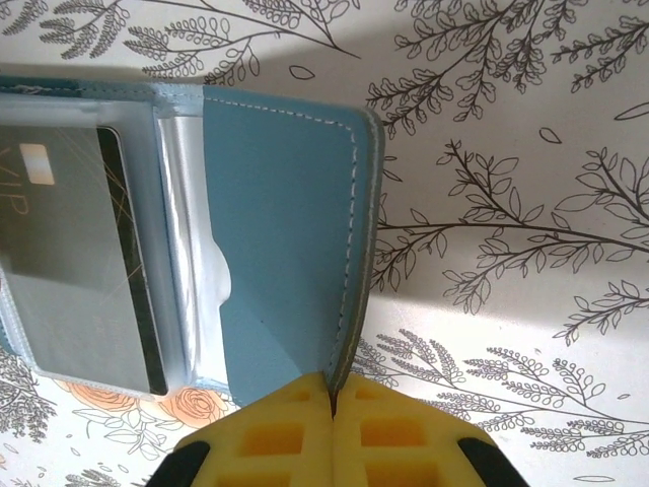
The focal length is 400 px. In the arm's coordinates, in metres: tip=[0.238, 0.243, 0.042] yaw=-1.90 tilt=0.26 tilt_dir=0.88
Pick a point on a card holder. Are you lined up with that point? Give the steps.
Card holder: at (256, 188)
Where the gripper would land: (340, 369)
Offset right in the image: about -0.022 m
Offset up in the image: about 0.045 m
Image right, in the arm's axes = (cos(yaw), sin(yaw)) = (cos(-1.90), sin(-1.90)) = (-0.323, -0.946)
Image up, in the arm's axes = (-sin(yaw), cos(yaw)) = (0.946, -0.323)
Move = offset right * image right + offset up * image up = -0.022 * (-0.323, -0.946) + 0.045 * (0.946, -0.323) = (0.050, 0.006) m
Target = tip + move = (0.238, 0.243) + (0.050, 0.006) = (0.288, 0.249) m
Distance to move = sqrt(0.050^2 + 0.006^2) = 0.050 m
Lined up (within 0.02 m)? 0.050 >= 0.02, so no
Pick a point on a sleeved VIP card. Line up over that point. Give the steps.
Sleeved VIP card: at (71, 256)
Where the gripper would land: (340, 369)
Offset right in the image: about -0.079 m
Offset up in the image: about 0.025 m
Image right, in the arm's axes = (cos(yaw), sin(yaw)) = (cos(-1.90), sin(-1.90)) = (-0.323, -0.946)
Image up, in the arm's axes = (-sin(yaw), cos(yaw)) = (0.946, -0.323)
Move = offset right * image right + offset up * image up = -0.079 * (-0.323, -0.946) + 0.025 * (0.946, -0.323) = (0.049, 0.067) m
Target = tip + move = (0.238, 0.243) + (0.049, 0.067) = (0.287, 0.310) m
Distance to move = sqrt(0.049^2 + 0.067^2) = 0.083 m
Lined up before the move (within 0.02 m)? 0.083 >= 0.02, so no
